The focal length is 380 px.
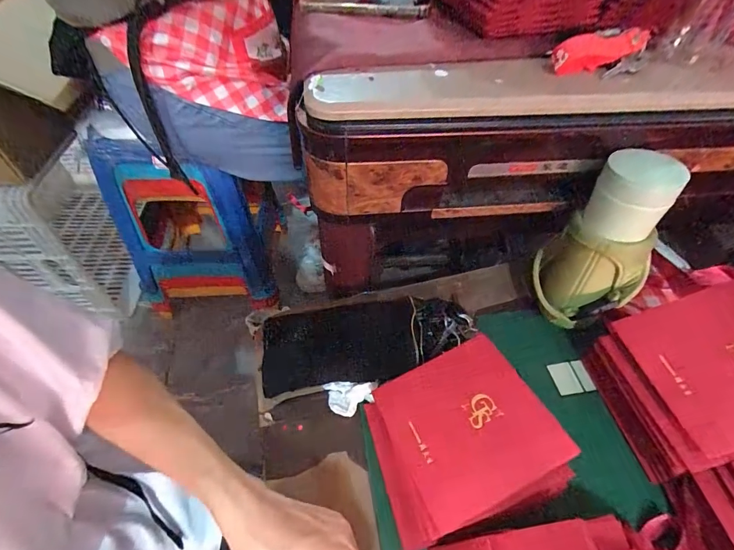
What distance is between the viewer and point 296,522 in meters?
0.28

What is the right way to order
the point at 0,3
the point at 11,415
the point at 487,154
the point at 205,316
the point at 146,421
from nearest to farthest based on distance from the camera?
the point at 11,415
the point at 146,421
the point at 487,154
the point at 0,3
the point at 205,316

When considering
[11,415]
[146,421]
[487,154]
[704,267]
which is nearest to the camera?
[11,415]

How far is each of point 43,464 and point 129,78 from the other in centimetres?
55.7

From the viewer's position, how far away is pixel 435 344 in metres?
0.47

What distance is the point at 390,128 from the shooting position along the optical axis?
0.34 m

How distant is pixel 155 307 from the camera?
102.5 cm

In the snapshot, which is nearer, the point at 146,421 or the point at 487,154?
the point at 146,421

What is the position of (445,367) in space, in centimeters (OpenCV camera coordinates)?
(8.2, 9.7, 39.4)

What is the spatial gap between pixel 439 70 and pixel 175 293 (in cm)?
89.3

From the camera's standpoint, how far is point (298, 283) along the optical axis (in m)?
1.05

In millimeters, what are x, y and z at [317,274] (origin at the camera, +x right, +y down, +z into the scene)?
(-141, -2, 1071)

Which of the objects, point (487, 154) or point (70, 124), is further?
point (70, 124)

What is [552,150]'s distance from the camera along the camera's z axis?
1.233 feet

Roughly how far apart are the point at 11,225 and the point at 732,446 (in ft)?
3.84

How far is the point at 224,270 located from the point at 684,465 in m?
0.93

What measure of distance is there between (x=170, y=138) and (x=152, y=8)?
0.21 meters

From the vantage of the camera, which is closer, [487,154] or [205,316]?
[487,154]

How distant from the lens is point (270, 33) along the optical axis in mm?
599

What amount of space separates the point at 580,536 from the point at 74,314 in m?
0.45

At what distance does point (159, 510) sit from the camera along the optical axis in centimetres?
40.2

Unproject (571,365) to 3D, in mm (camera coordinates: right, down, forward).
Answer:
(250, 111, 462)

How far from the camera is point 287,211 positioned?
134.3 cm
